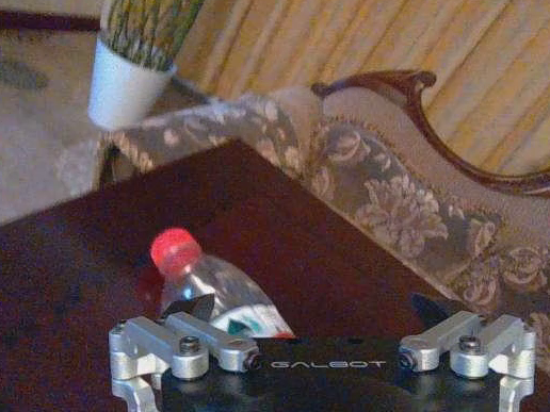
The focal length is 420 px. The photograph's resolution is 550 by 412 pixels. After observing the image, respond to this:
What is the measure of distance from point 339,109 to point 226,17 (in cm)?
105.4

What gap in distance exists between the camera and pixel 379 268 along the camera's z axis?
455mm

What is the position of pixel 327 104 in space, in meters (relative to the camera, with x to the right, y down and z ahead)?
(0.201, -0.385, 1.584)

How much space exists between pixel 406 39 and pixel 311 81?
51.9cm

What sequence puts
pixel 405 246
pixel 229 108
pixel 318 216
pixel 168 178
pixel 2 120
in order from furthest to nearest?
pixel 2 120, pixel 405 246, pixel 229 108, pixel 318 216, pixel 168 178

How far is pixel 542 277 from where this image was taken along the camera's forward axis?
1.253 m

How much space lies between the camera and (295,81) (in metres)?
2.249

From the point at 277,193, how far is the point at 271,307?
0.750 ft

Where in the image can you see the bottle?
(212, 291)

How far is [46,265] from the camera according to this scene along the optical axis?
0.277m

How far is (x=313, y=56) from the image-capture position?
7.097ft

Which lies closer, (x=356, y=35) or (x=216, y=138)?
(x=216, y=138)

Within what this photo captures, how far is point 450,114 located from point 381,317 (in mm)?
1817

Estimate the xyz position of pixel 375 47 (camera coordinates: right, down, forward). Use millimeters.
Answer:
(489, -771, 2006)

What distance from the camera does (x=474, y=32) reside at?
180.1 cm

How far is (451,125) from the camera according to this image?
1.981m

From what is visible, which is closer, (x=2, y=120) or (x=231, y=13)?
(x=2, y=120)

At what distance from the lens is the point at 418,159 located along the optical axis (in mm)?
1471
